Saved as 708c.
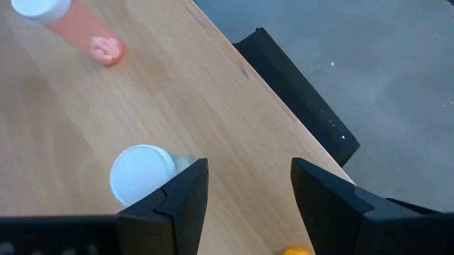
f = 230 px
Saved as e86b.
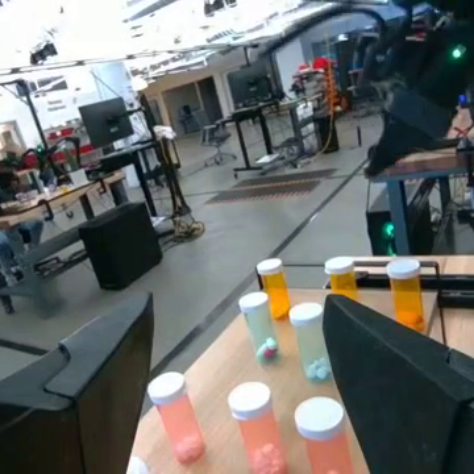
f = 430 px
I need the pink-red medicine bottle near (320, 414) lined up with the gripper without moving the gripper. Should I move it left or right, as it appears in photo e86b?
left

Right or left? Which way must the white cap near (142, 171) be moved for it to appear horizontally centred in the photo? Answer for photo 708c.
right

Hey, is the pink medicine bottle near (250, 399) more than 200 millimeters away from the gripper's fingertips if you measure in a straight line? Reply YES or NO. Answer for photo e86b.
NO.

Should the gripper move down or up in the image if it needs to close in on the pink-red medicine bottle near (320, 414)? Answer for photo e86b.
down

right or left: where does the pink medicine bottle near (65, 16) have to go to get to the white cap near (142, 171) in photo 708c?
right

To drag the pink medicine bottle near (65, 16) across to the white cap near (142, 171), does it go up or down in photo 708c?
down

